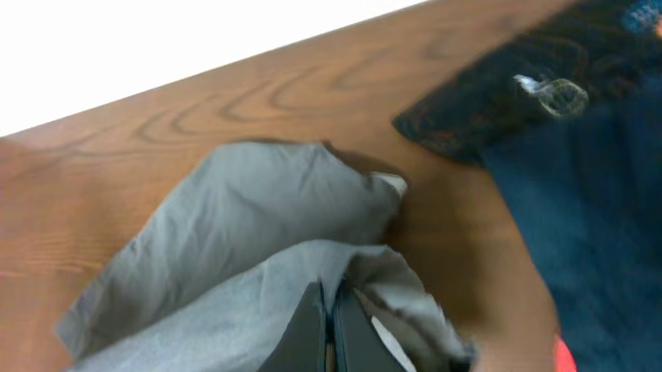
**Question:** Give the range difference of the point at (120,76) relative to the point at (430,271). In mm, please. Reply in plain English.
**Answer:** Something like 257 mm.

**Question:** Give the range difference of the point at (230,122) relative to the point at (257,195). In mm, please. Reply in plain English.
**Answer:** Something like 75 mm.

**Question:** Give the range difference of the point at (358,102) relative to the point at (633,156). In mm, please. Reply in plain English.
**Answer:** Something like 165 mm.

**Question:** Checking: how far is the point at (197,115) from my camera right now? In mm, please. Reply in plain English.
**Answer:** It's 573 mm away.

